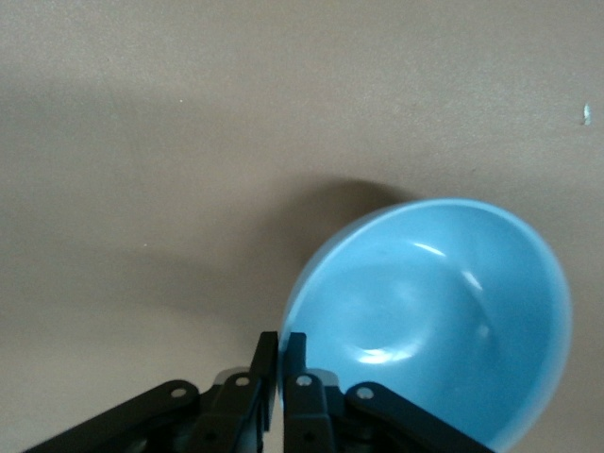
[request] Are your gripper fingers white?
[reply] No, your gripper fingers are black.
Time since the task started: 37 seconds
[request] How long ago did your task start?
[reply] Your task started 37 seconds ago.
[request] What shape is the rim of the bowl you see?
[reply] The rim of the bowl is round.
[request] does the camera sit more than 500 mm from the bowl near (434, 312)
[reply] No.
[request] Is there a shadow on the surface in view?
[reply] Yes, there is.
